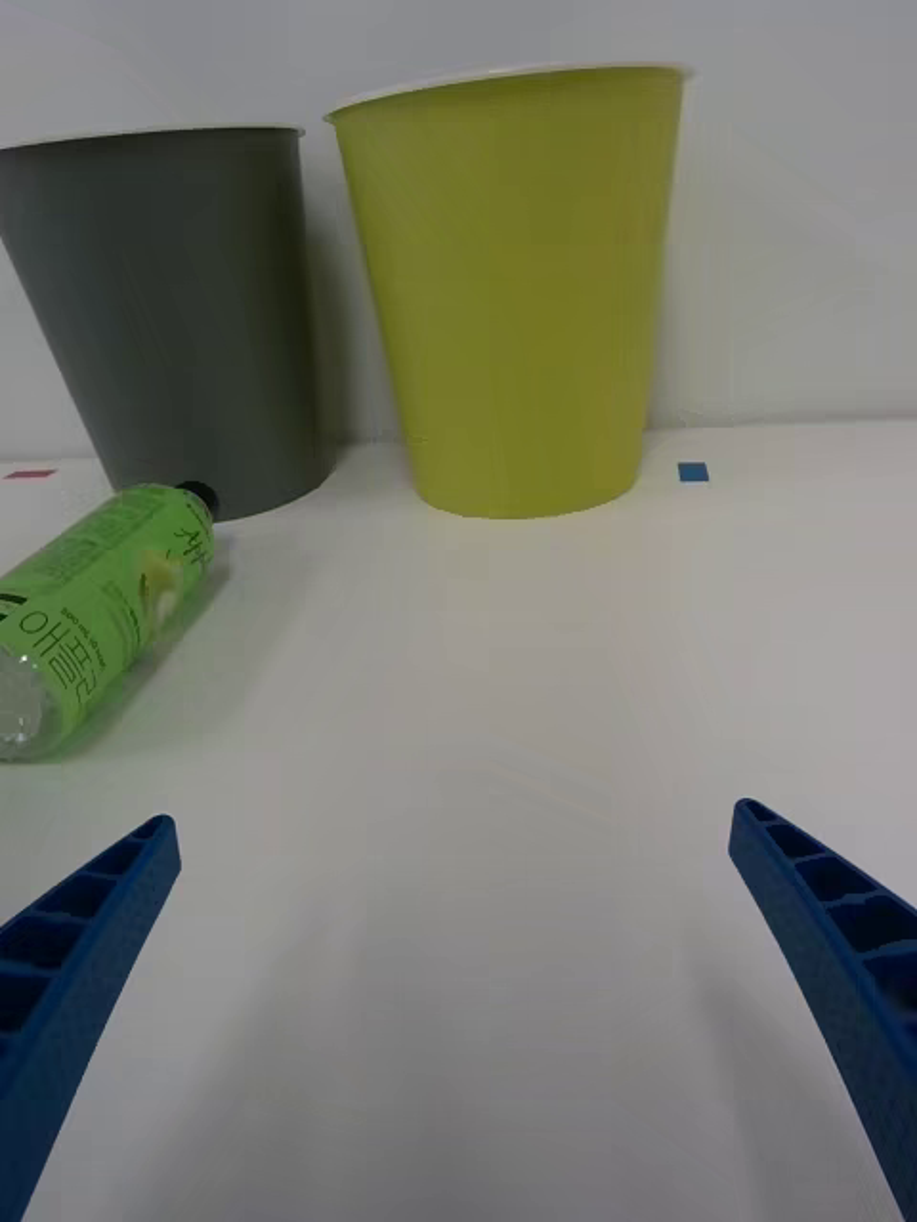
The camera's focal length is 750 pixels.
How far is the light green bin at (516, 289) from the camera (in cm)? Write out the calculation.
True span ~ 22.9 cm
Edge pixels: (504, 71), (527, 517)
Apparent span = sqrt((527 - 504)**2 + (517 - 71)**2) = 447 px
Depth = focal length * true span / apparent span = 750 * 22.9 / 447 = 38.4 cm
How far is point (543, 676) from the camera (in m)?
0.318
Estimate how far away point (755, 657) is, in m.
0.315
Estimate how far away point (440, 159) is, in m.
0.364
